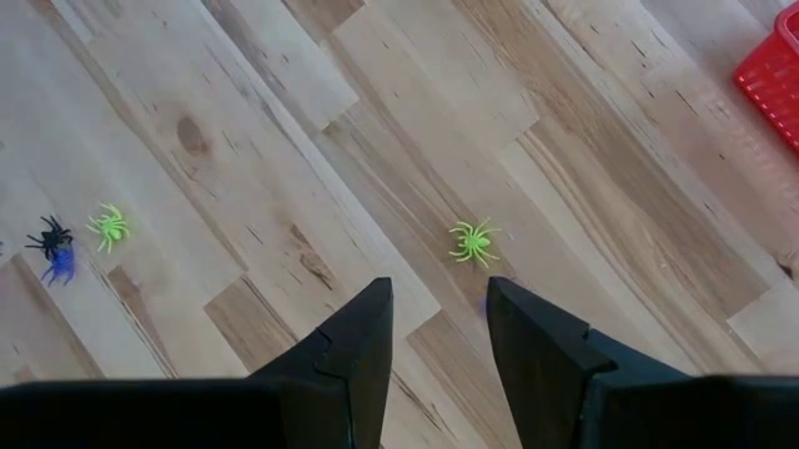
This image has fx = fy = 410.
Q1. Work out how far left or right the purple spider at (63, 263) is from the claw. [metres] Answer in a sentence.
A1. In the left-right direction, the purple spider at (63, 263) is displaced from the claw by 0.262m to the left.

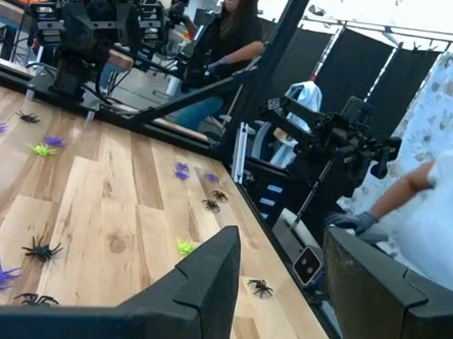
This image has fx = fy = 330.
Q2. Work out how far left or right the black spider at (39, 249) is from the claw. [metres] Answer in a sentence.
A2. In the left-right direction, the black spider at (39, 249) is displaced from the claw by 0.218m to the left.

